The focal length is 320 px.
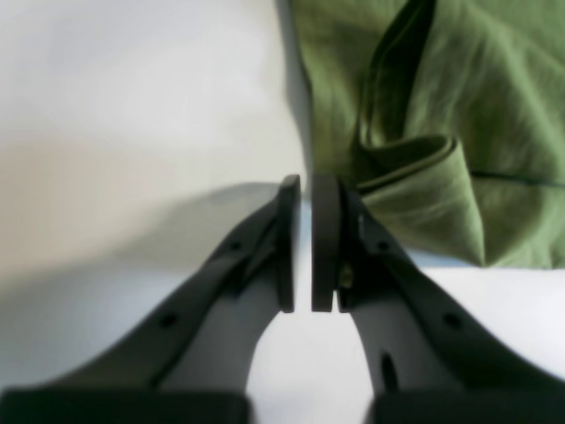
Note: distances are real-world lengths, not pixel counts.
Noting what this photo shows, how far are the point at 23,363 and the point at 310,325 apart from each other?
102mm

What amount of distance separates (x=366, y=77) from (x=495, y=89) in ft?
0.16

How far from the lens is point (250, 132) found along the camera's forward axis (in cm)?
12.7

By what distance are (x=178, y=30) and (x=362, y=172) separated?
89 mm

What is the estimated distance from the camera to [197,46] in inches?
4.98

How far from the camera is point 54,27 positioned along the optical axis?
12.4 centimetres

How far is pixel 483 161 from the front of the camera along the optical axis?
0.12 m

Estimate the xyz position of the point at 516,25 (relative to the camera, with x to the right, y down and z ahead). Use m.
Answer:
(0.116, -0.093, 0.147)

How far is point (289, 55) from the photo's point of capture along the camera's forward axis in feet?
0.42

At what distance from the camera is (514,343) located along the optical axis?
13.7 cm

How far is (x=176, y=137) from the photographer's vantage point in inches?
4.92

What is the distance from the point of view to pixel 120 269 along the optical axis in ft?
0.40

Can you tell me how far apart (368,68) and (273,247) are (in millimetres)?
91

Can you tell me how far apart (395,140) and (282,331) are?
3.50 inches

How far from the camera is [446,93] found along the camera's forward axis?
0.12m

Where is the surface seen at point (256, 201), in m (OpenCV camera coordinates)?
(-0.010, -0.004, 0.126)

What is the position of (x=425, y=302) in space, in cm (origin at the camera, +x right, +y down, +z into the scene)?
(2.9, 1.9, 6.3)
